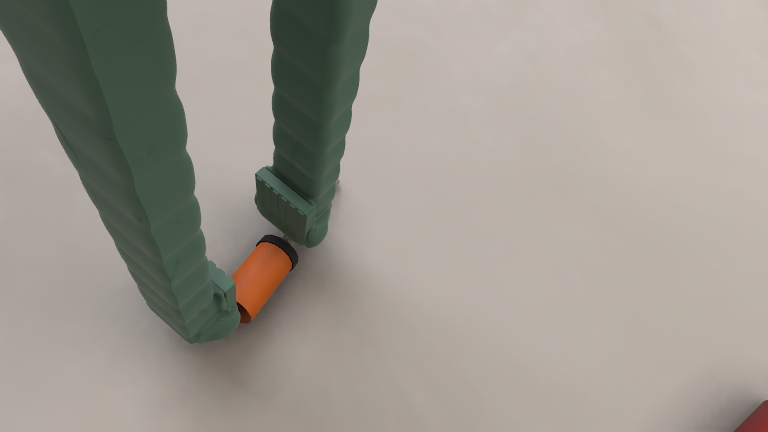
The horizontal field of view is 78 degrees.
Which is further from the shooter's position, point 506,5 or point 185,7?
point 506,5

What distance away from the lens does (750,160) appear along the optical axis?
16.63 inches

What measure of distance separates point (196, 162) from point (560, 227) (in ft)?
0.805

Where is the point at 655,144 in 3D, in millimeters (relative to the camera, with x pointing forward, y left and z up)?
(401, -230, 61)

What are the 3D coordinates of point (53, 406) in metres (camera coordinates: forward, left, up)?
(0.211, 0.147, -0.085)

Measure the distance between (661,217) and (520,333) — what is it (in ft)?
0.544

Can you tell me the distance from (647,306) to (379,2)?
1.036 feet

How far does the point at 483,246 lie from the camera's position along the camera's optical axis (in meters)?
0.308

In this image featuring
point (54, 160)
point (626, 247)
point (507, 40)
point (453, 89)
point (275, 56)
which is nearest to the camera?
point (275, 56)

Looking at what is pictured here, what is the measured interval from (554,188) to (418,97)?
0.401 feet

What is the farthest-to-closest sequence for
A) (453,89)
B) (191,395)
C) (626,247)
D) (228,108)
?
(453,89) > (626,247) > (228,108) > (191,395)

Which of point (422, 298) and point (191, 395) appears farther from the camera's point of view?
point (422, 298)

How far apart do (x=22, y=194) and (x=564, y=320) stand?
0.319 meters

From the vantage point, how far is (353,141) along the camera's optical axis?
0.325m

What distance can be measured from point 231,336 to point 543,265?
0.199 metres

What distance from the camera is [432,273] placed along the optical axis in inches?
11.40

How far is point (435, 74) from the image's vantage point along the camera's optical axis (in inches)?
14.88

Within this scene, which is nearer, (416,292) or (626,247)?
(416,292)

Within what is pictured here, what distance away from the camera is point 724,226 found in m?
0.373

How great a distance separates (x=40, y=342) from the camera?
0.727 feet

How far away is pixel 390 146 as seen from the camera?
1.084 ft

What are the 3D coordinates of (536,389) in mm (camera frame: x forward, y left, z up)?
(269, -87, -99)

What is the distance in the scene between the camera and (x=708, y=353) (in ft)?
1.017
